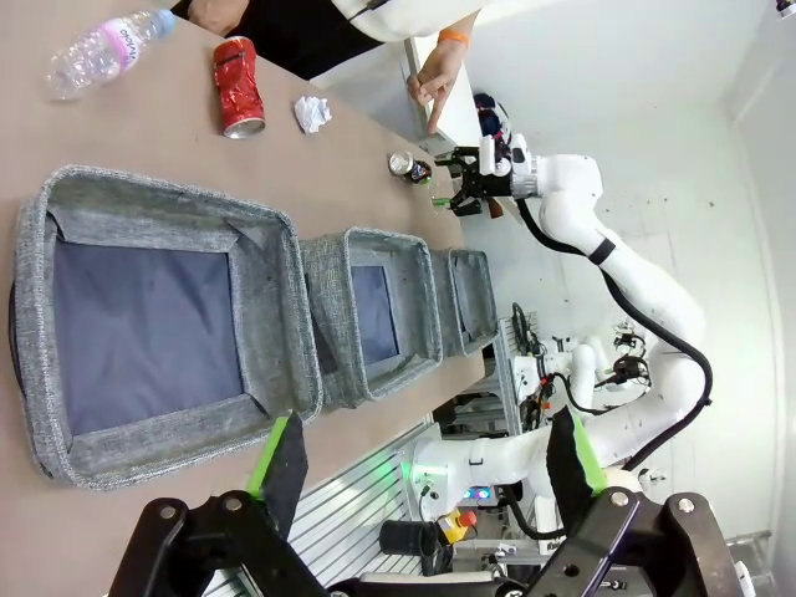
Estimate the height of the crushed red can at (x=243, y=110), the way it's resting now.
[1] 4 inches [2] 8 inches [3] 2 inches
[3]
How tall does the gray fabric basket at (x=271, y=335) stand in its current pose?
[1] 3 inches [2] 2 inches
[1]
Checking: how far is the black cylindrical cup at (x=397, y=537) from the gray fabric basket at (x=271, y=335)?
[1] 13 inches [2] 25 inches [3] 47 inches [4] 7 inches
[2]
